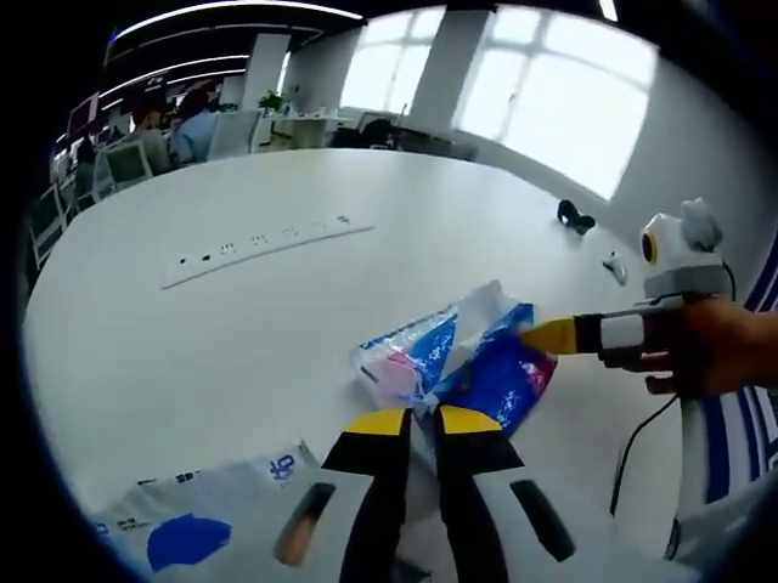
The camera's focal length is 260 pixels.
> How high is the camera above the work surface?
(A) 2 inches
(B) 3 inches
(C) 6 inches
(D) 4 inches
C
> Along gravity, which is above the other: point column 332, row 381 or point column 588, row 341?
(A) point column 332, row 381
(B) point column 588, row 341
B
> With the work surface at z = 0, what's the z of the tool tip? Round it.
2 inches.
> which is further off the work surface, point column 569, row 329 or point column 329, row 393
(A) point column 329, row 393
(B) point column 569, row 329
B
